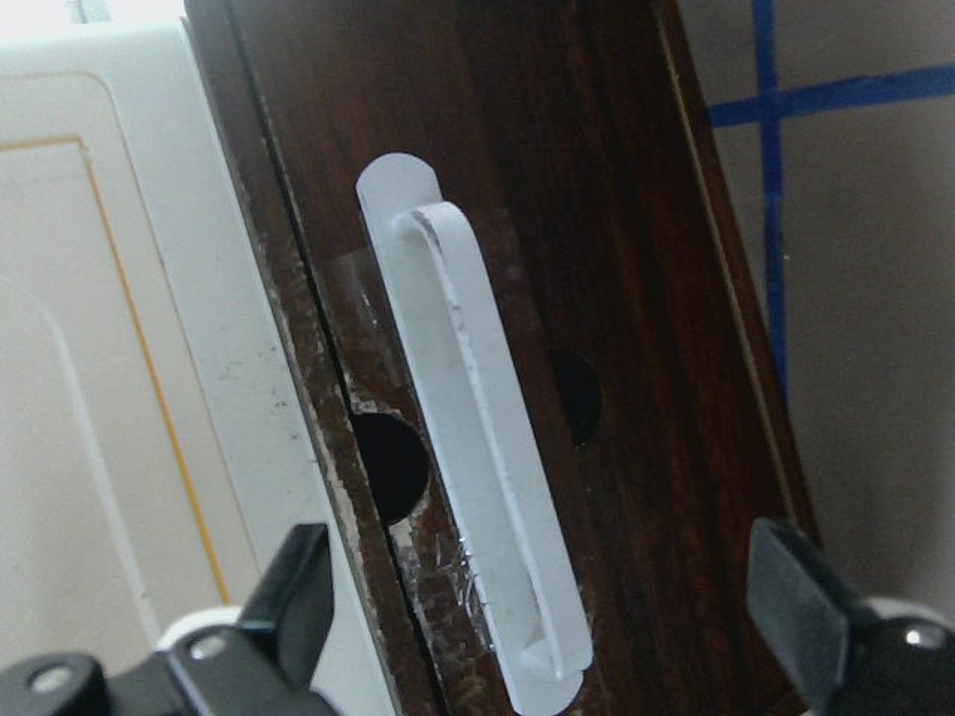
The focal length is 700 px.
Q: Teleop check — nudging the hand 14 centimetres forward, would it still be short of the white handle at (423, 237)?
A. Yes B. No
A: B
